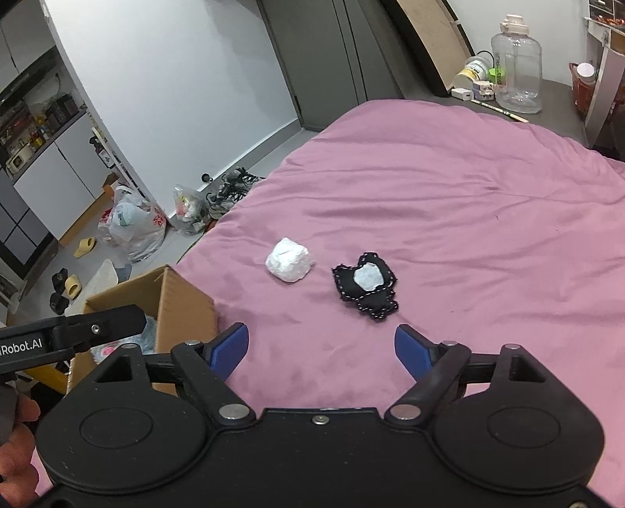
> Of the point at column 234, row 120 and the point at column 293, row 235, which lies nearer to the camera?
the point at column 293, row 235
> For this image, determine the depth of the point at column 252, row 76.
1230 millimeters
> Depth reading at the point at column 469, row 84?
548 millimeters
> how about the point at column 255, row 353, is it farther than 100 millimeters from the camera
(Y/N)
Y
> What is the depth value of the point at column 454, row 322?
232 millimeters
